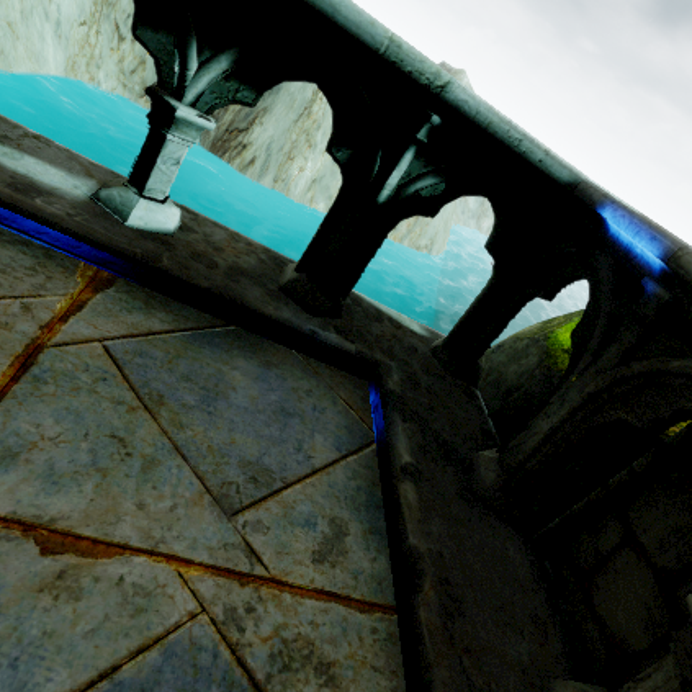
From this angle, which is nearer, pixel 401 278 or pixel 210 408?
pixel 210 408

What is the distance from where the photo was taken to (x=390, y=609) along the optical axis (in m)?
1.73

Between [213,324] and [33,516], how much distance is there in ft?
3.71

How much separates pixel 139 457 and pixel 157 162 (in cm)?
134

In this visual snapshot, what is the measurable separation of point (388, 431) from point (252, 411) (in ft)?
1.93

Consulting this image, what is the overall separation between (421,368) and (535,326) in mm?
1103

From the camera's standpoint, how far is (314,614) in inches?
62.7

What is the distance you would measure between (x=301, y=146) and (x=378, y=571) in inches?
831

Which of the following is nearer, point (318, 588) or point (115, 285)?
point (318, 588)

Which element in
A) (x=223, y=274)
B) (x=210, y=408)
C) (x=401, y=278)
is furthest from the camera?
(x=401, y=278)

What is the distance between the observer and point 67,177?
2492 millimetres

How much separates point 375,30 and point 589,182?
1180mm

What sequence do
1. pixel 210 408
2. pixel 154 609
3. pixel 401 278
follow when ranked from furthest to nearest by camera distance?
pixel 401 278 → pixel 210 408 → pixel 154 609

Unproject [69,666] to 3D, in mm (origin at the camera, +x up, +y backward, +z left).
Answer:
(-673, -1233, 572)

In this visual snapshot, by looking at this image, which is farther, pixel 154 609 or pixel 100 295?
pixel 100 295

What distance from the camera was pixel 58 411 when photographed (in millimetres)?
1697

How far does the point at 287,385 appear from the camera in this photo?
92.7 inches

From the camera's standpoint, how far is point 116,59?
20.0 meters

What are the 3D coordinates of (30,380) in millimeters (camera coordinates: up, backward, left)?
(-97, -1733, 943)

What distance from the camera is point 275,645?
1471mm

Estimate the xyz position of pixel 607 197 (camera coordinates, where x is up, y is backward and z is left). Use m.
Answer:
(0.65, -2.14, -1.15)

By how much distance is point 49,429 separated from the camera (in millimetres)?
1638

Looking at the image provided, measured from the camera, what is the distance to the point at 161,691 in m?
1.27
